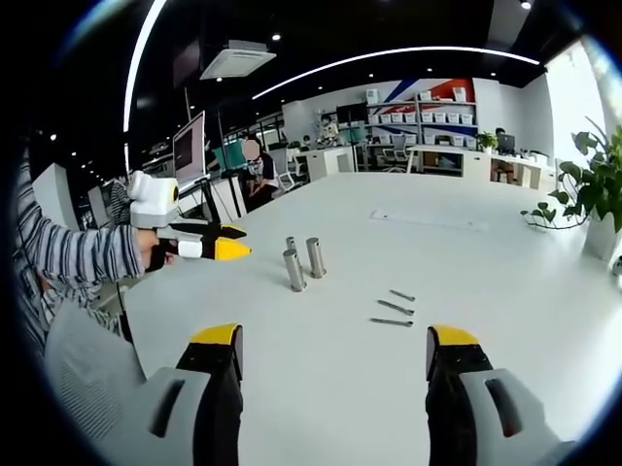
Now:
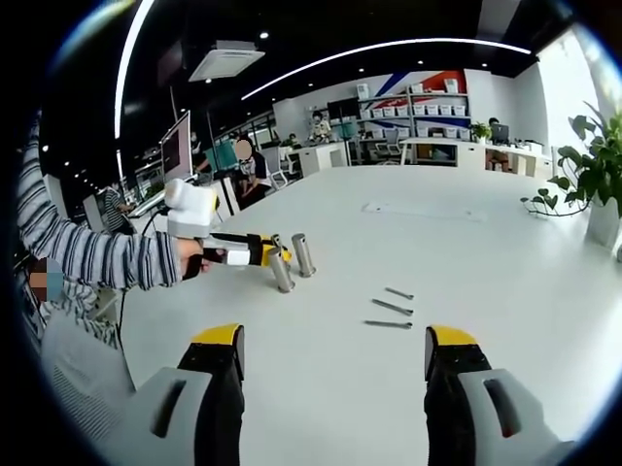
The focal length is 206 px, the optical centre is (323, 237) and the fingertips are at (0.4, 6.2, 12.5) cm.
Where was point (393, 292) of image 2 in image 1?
[397, 294]
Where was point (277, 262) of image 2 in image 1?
[292, 263]
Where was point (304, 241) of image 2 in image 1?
[318, 244]
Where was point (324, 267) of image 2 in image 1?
[334, 269]
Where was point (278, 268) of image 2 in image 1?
[293, 268]
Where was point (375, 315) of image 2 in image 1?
[379, 313]
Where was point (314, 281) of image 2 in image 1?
[324, 281]
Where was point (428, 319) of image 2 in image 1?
[428, 322]
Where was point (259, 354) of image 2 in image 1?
[265, 351]
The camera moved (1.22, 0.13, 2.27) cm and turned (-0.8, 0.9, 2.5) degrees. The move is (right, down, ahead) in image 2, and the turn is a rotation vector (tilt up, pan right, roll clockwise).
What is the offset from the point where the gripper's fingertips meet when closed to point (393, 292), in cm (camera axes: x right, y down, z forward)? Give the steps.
In image 1: (397, 294)
Lens distortion: small
Corrected for the turn = (397, 294) rotated by (0.8, -0.9, -2.5) degrees = (395, 287)
Parallax in y = 287 - 292 = -5 px, too small to triangulate
Depth: about 24.5 cm
Right of the camera: about 8.9 cm
Down from the camera: about 7.0 cm
Offset = (right, down, depth) - fingertips = (8.9, 7.0, 24.5) - (0.4, 6.2, 12.5) = (8.5, 0.8, 12.0) cm
Between the fingers? no
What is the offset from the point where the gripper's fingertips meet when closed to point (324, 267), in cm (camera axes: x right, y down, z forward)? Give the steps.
In image 1: (334, 269)
Lens distortion: small
Corrected for the turn = (334, 269) rotated by (0.8, -0.9, -2.5) degrees = (332, 266)
Parallax in x = 332 - 324 = 8 px, too small to triangulate
Depth: about 32.2 cm
Right of the camera = (x - centre x) * depth / focal length = (324 - 323) * 32.2 / 206 = 0.2 cm
Down from the camera = (y - centre y) * depth / focal length = (267 - 237) * 32.2 / 206 = 4.7 cm
Offset = (right, down, depth) - fingertips = (0.2, 4.7, 32.2) - (0.4, 6.2, 12.5) = (-0.2, -1.5, 19.7) cm
Between the fingers? no
